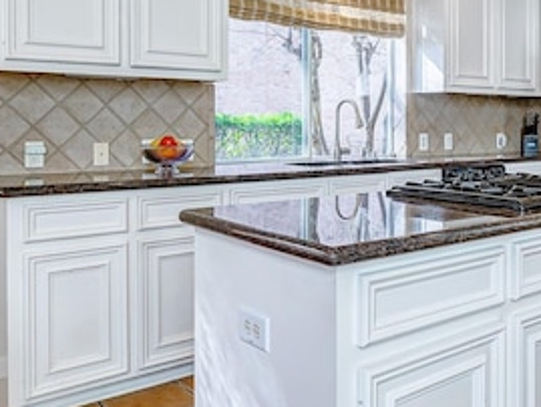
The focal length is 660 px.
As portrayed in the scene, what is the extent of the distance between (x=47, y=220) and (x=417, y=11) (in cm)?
286

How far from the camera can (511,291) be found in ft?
5.19

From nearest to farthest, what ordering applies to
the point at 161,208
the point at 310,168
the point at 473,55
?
the point at 161,208 → the point at 310,168 → the point at 473,55

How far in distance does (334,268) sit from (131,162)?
2350mm

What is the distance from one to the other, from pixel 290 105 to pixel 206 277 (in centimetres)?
253

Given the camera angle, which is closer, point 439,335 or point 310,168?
point 439,335

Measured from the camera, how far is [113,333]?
9.68 ft

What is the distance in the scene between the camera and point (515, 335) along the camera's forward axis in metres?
1.60

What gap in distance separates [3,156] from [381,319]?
2315mm

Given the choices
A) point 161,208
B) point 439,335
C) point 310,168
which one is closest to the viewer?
point 439,335

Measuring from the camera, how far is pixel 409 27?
4474mm

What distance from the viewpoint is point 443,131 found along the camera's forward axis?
4.75 m

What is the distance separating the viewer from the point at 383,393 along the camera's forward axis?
137 cm

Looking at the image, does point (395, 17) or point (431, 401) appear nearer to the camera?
point (431, 401)

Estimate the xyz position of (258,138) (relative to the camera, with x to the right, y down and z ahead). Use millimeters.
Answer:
(-56, -395, 4021)

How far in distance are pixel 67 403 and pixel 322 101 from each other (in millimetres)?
2274

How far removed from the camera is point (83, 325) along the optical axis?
2876 mm

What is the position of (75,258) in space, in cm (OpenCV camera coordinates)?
(-74, 21, 281)

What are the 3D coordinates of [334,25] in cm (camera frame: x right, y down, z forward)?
(41, -112, 409)

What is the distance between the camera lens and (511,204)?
1.66 m

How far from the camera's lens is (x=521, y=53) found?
465 centimetres

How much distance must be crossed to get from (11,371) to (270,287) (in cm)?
160

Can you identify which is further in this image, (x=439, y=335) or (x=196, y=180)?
(x=196, y=180)
